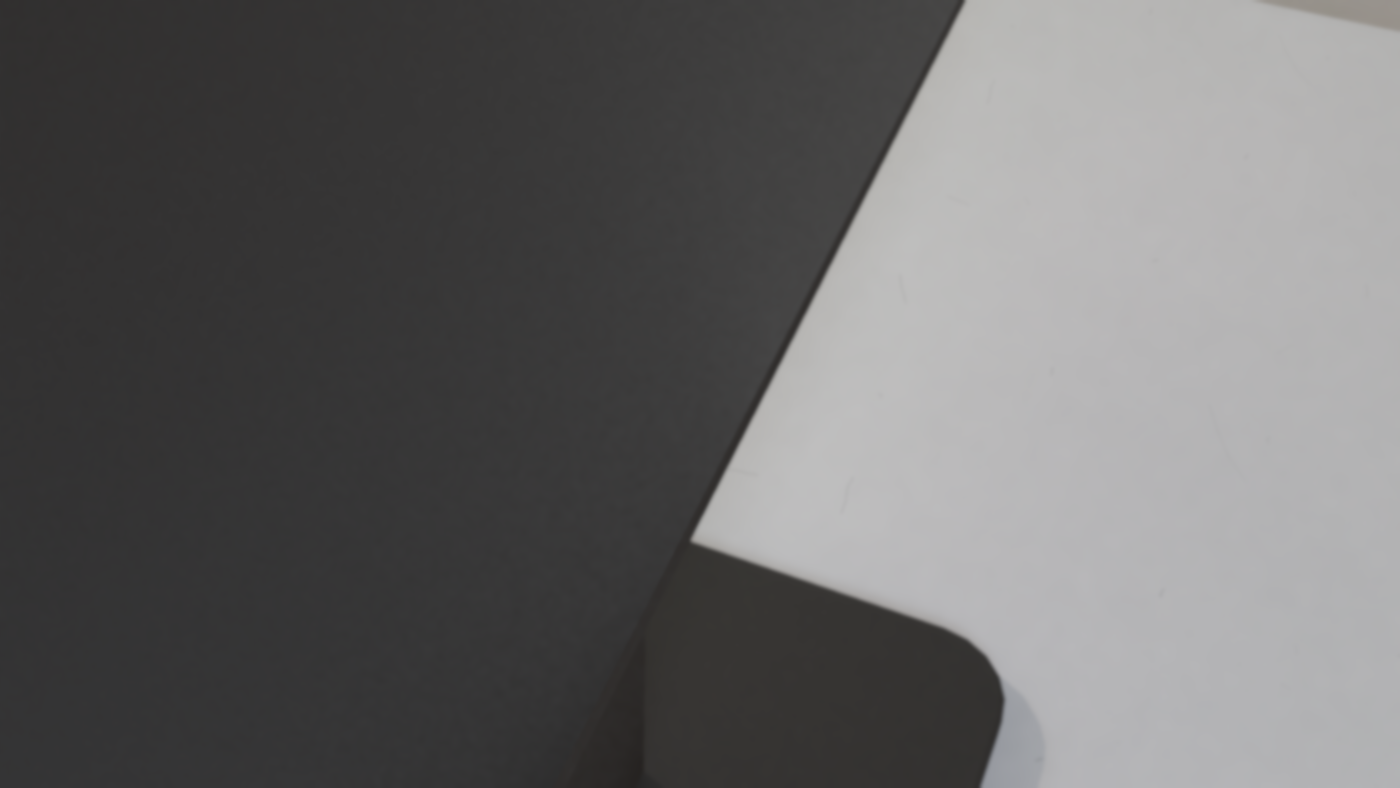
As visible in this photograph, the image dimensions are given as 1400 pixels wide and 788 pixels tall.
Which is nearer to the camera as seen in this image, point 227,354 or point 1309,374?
point 227,354

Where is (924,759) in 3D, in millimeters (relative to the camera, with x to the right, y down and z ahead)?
(65, 105, 511)

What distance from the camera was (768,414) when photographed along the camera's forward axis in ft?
2.003

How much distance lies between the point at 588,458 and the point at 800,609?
0.237 meters

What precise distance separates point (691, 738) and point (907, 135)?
296mm

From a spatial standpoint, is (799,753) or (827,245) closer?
(827,245)

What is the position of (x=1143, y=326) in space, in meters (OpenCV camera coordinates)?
(0.161, -0.025, 0.644)

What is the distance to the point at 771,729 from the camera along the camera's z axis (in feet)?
1.694

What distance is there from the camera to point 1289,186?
69.8 cm

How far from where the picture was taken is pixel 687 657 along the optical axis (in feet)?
1.745

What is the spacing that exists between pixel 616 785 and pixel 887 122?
199 mm

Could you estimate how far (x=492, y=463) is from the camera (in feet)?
0.890

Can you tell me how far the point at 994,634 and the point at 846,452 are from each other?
84 millimetres

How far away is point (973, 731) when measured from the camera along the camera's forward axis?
20.39 inches

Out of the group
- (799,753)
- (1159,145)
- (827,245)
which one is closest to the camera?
(827,245)

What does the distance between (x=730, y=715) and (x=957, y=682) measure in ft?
0.226

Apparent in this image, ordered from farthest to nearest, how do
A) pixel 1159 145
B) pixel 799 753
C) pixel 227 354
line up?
pixel 1159 145
pixel 799 753
pixel 227 354

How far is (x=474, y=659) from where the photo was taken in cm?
29.2

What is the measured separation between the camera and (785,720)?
0.518 meters

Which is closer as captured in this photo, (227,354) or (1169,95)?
(227,354)

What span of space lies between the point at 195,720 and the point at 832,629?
13.94 inches

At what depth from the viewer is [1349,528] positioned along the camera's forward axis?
0.585 m

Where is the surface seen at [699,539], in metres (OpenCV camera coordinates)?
(0.000, 0.047, 0.574)
